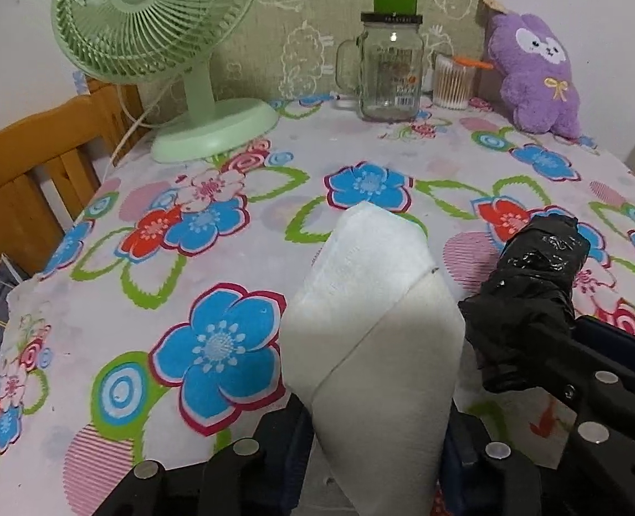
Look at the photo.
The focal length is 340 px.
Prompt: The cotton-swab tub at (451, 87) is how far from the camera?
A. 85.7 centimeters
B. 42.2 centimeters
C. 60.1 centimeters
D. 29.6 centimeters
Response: B.

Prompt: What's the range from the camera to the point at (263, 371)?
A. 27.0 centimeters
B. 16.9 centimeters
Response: B.

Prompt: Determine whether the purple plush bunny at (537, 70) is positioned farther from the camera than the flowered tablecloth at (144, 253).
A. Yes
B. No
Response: A.

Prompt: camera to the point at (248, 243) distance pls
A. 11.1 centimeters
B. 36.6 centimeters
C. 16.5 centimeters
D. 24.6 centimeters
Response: D.

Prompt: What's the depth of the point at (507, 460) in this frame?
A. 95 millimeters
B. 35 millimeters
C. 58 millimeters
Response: C.

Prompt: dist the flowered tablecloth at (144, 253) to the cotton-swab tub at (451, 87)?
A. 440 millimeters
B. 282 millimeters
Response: A.

